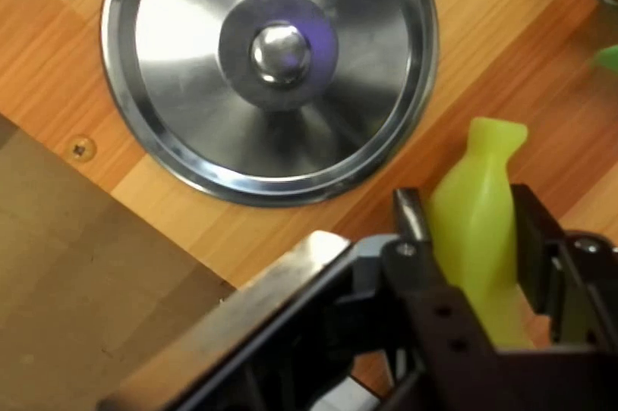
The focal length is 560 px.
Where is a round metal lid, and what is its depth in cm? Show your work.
Location: (272, 36)
Opposite edges: (102, 47), (437, 47)
Apparent span = 437 - 102 = 335 px
Actual span ≈ 9.8 cm
Distance from the camera = focal length × actual span / apparent span = 560 × 9.8 / 335 = 16.4 cm
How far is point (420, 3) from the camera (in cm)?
17.0
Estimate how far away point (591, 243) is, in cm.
12.9
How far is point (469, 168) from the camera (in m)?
0.16
